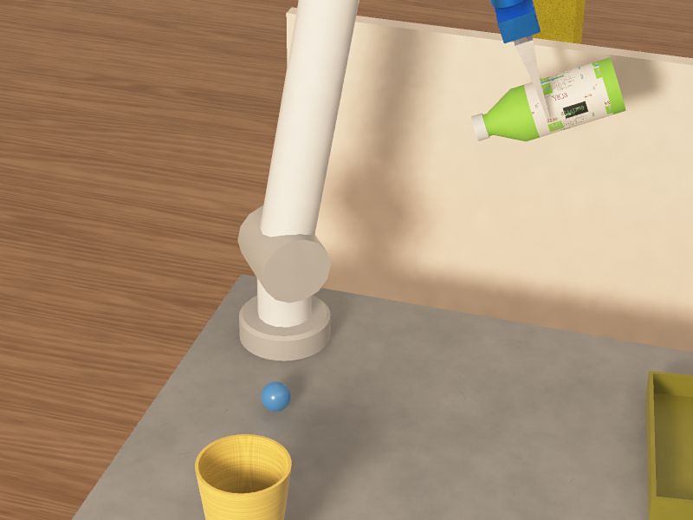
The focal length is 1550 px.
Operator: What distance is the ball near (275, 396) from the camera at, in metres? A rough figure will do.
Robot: 1.7 metres
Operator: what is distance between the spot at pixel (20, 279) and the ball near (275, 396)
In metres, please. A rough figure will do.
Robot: 1.7 metres
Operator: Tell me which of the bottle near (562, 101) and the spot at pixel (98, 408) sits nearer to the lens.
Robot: the bottle near (562, 101)
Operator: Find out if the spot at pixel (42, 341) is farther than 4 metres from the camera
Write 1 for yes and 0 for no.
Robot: 0
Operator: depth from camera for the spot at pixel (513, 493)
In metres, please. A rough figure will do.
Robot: 1.6 metres
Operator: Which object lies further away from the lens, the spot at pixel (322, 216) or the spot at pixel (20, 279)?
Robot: the spot at pixel (20, 279)
